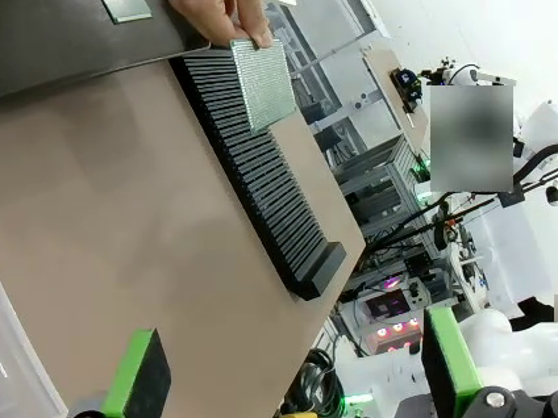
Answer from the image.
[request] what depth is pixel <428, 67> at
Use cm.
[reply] 407.4
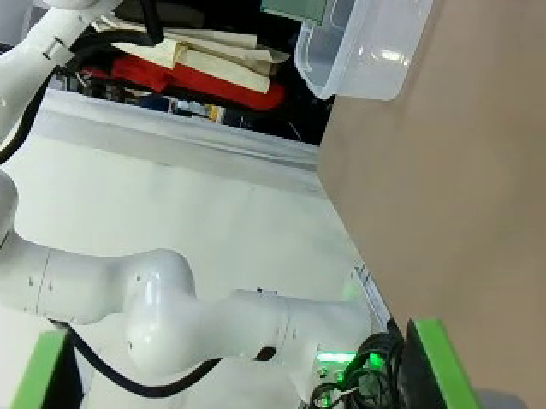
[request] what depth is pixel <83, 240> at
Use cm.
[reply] 203.1
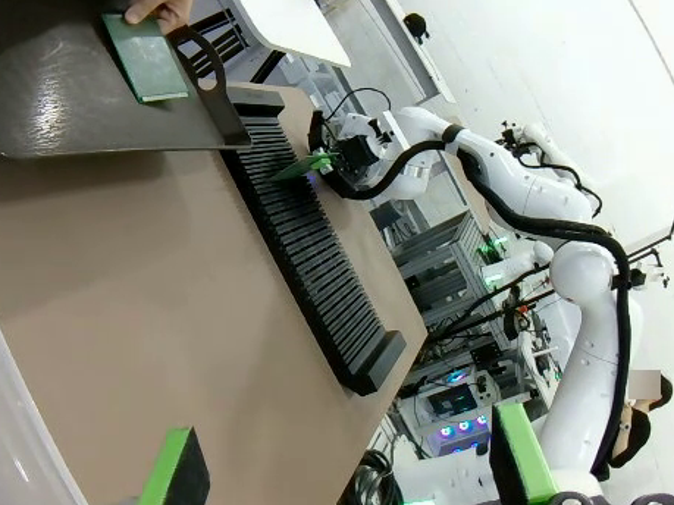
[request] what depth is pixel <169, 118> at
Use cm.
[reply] 57.3
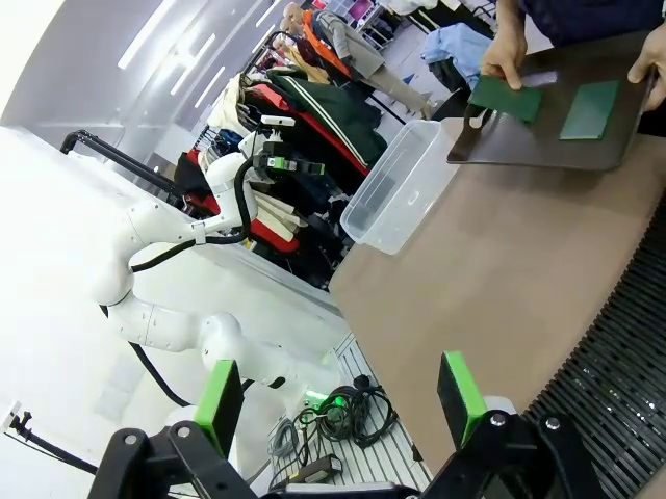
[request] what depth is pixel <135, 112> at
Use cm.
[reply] 376.0
